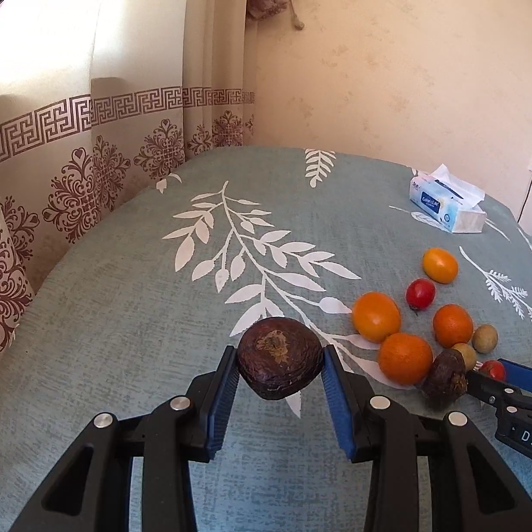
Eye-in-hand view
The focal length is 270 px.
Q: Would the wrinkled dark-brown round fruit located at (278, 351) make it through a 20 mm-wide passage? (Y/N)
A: N
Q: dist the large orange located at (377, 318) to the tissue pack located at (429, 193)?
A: 316 mm
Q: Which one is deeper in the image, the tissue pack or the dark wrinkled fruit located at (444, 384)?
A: the tissue pack
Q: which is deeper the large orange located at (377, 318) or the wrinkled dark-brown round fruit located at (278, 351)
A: the large orange
